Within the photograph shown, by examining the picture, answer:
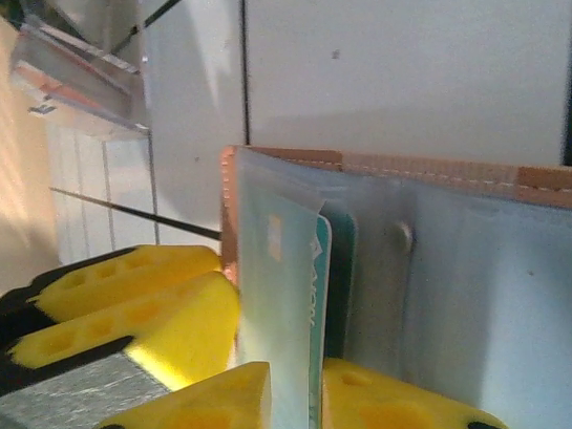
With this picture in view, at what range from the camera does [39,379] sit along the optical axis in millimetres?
99

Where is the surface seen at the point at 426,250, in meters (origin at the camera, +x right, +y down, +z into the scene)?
(0.028, 0.007, 0.084)

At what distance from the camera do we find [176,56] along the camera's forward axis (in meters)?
0.19

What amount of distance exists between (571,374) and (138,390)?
9.6 cm

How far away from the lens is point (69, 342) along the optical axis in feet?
0.37

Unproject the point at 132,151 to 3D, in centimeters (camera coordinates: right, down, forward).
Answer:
(-9.3, -3.8, 25.0)

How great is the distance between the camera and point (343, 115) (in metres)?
0.11

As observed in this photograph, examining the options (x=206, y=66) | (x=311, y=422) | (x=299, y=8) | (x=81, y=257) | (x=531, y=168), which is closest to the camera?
(x=531, y=168)

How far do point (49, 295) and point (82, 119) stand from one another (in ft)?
0.39

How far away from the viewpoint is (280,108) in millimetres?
128

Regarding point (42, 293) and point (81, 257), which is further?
point (81, 257)

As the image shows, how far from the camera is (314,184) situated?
101mm

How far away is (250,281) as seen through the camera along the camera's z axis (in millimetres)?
125

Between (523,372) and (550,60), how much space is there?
0.05 metres

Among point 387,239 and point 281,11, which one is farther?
point 281,11

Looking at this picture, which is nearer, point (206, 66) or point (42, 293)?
point (42, 293)

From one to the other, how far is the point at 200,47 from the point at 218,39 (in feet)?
0.05

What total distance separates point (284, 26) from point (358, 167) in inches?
2.01

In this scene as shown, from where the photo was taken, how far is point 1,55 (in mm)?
578

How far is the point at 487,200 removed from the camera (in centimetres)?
7.4

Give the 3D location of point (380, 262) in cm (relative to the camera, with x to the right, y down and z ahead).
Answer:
(2.1, 1.1, 9.3)

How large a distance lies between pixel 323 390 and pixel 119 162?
239 millimetres

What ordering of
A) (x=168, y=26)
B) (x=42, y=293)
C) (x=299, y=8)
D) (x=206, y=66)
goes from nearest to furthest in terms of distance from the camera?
(x=299, y=8)
(x=42, y=293)
(x=206, y=66)
(x=168, y=26)
